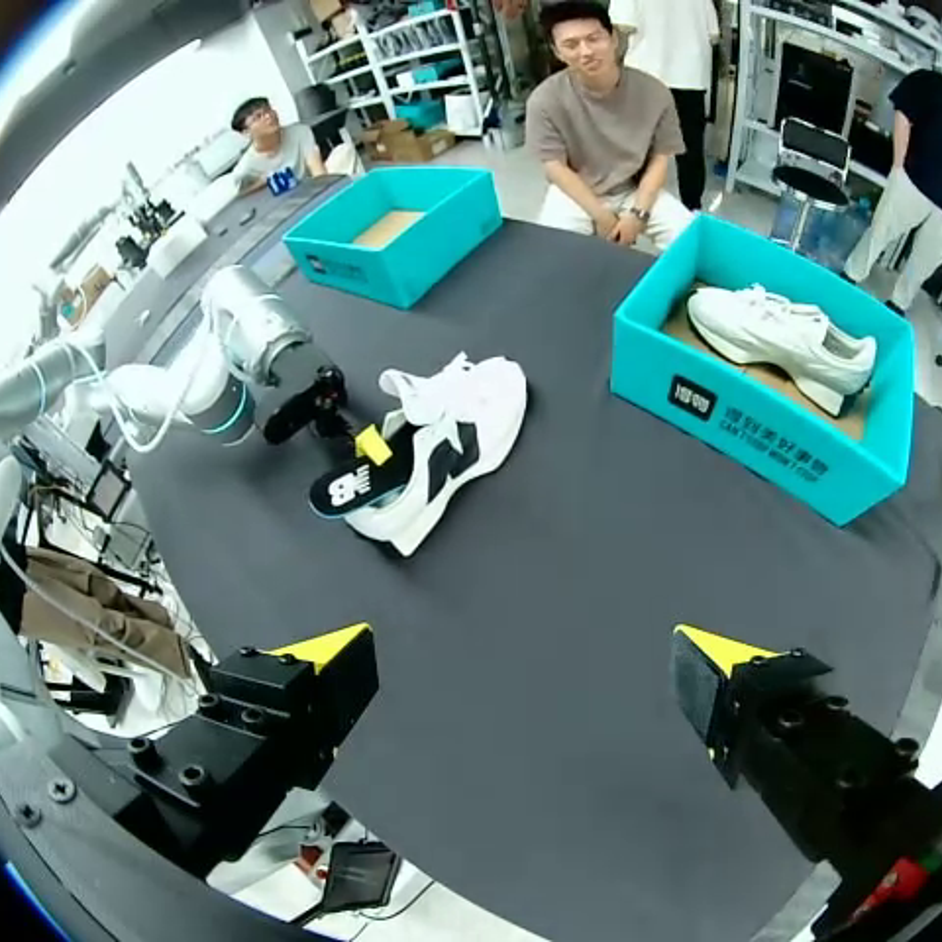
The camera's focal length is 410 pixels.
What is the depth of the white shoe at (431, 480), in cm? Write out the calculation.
Real size ~ 24.9 cm
Endpoints: (413, 552), (463, 356)
Size in pixels = sqrt((463 - 413)**2 + (552 - 356)**2) = 202 px
Distance from the camera = focal length * real size / size in pixels = 410 * 24.9 / 202 = 50.5 cm
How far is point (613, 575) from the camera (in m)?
0.44
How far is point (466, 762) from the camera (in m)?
0.38
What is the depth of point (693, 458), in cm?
48.5
